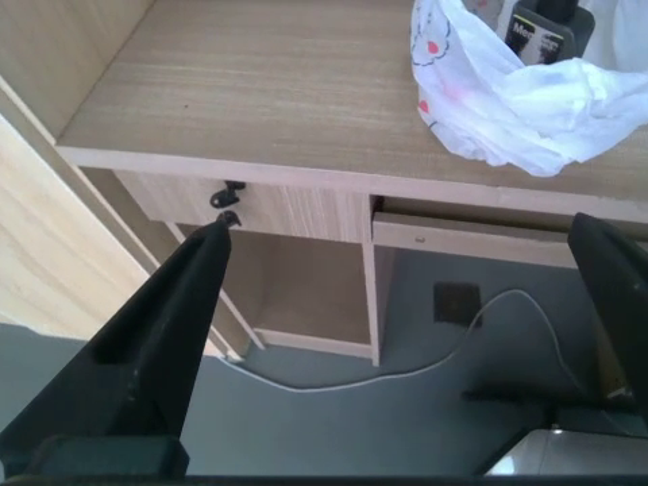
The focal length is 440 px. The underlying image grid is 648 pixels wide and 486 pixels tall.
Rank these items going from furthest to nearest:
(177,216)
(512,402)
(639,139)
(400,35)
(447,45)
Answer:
(512,402)
(177,216)
(400,35)
(639,139)
(447,45)

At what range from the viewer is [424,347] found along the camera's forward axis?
103.5cm

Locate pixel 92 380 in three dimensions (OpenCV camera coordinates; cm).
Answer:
(-4.1, 2.4, 8.1)

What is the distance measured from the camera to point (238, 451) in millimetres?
962

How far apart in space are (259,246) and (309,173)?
0.550 meters

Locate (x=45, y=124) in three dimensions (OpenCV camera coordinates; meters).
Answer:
(-0.278, -0.118, 0.462)

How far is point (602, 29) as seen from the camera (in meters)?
0.435

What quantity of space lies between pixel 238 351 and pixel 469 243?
68.6 cm

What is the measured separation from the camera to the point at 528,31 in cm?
36.6

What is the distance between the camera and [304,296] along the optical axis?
3.297 feet

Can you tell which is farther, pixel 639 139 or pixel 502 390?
pixel 502 390

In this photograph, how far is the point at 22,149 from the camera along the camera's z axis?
46.4 cm

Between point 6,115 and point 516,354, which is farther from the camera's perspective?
point 516,354

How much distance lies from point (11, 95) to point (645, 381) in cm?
51.7

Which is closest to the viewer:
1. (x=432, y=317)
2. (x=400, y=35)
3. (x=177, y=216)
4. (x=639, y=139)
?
(x=639, y=139)

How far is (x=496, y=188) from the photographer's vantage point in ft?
1.285

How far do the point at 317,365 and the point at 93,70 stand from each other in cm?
75.9

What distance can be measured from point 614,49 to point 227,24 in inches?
17.13

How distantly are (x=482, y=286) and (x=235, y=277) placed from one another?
626 millimetres

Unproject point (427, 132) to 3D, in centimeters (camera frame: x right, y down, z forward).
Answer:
(10.2, -10.8, 43.1)

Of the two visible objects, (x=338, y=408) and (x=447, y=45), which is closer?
(x=447, y=45)

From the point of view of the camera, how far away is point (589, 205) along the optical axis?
1.272ft

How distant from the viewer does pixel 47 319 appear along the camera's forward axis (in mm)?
997
